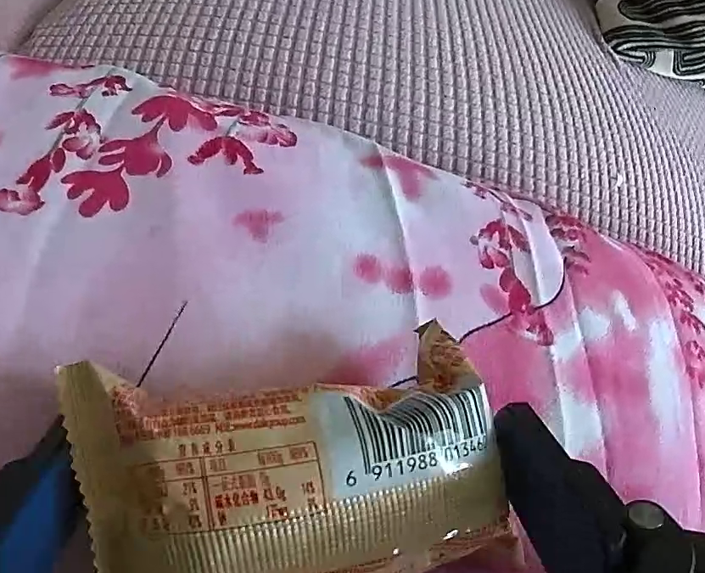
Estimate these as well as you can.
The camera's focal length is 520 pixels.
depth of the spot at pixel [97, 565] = 7.8 cm
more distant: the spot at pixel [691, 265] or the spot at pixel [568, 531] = the spot at pixel [691, 265]
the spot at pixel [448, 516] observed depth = 8.8 cm
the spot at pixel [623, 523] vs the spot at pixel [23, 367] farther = the spot at pixel [23, 367]
